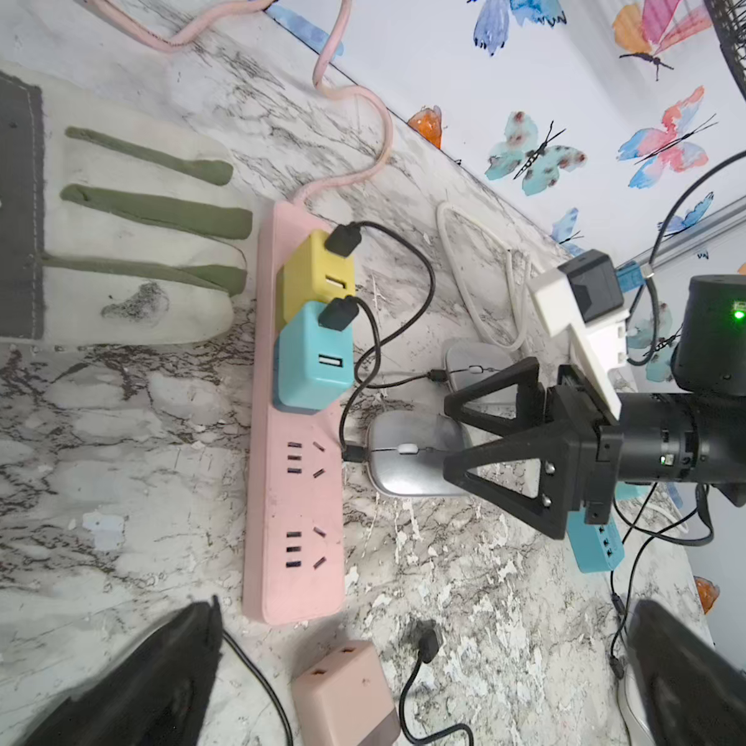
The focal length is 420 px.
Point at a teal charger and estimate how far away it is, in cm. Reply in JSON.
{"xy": [313, 348], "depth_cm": 19.3}
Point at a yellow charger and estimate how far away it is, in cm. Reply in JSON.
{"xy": [317, 273], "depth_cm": 20.8}
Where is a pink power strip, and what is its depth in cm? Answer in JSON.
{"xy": [296, 477], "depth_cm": 21.4}
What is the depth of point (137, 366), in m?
0.205
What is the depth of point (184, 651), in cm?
8.0
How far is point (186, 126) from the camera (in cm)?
27.0
